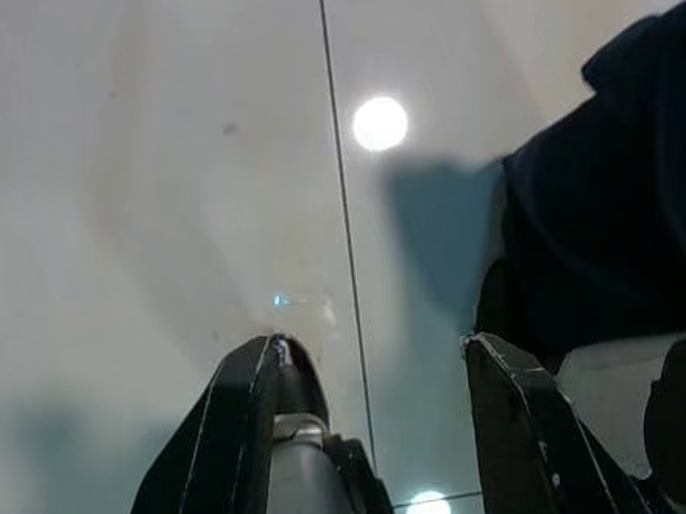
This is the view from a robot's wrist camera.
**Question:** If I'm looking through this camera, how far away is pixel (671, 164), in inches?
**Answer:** 13.0in.

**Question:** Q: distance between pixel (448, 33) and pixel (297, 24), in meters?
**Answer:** 0.152m.

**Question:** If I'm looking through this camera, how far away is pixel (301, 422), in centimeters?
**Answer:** 29.9cm.

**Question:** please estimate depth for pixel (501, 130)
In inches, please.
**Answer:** 25.2in.

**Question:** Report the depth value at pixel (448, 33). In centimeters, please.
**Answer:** 63.5cm.

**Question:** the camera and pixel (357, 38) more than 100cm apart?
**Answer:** No.

